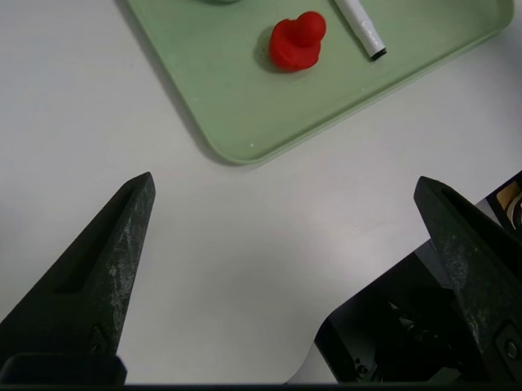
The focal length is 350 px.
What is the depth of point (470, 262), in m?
0.09
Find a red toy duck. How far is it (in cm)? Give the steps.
Position in the image: (296, 41)
Edges: (271, 34), (320, 46)
Apparent size = √((320 − 271)² + (46 − 34)²) = 50 px
Physical size ≈ 4.3 cm
Distance from the camera = focal length × physical size / apparent size = 350 × 4.3 / 50 = 30.1 cm
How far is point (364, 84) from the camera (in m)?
0.33
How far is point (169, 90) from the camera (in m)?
0.29
